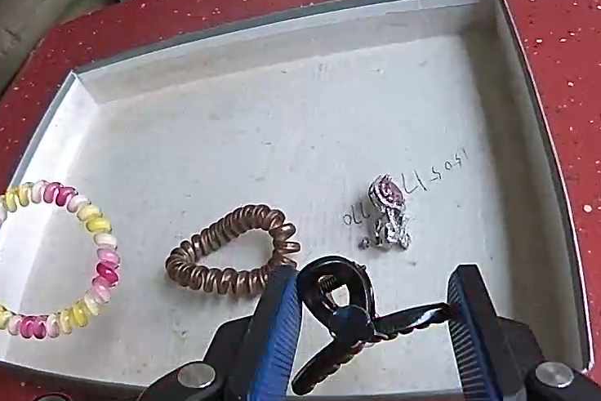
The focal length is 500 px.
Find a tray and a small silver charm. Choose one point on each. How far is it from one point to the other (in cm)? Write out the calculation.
Tray: at (287, 111), depth ≈ 27.4 cm
Small silver charm: at (387, 200), depth ≈ 20.6 cm
Gap across the image ≈ 6.8 cm
Depth gap = 27.4 - 20.6 = 6.8 cm
Straight-line distance = sqrt(gap across the image^2 + depth gap^2) = sqrt(6.8^2 + 6.8^2) = 9.6 cm
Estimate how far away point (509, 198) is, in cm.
20.7
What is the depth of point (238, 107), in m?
0.29
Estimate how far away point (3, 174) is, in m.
0.32
